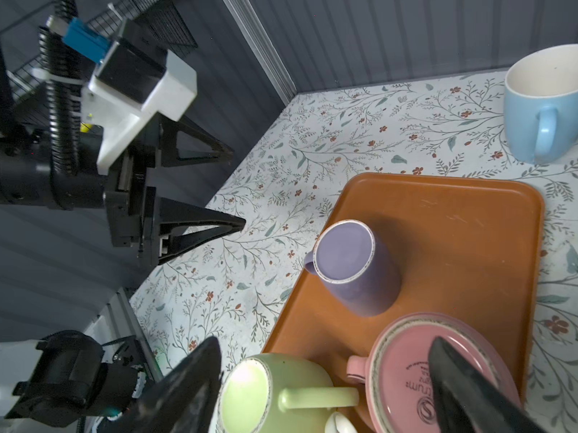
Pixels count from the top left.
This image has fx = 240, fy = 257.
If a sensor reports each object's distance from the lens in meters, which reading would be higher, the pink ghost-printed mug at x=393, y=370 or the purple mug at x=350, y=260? the purple mug
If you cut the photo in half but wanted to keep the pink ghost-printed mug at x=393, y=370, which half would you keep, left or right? right
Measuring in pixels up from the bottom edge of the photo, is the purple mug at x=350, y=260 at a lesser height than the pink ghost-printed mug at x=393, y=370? no
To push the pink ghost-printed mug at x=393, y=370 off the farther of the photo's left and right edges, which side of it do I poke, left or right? right
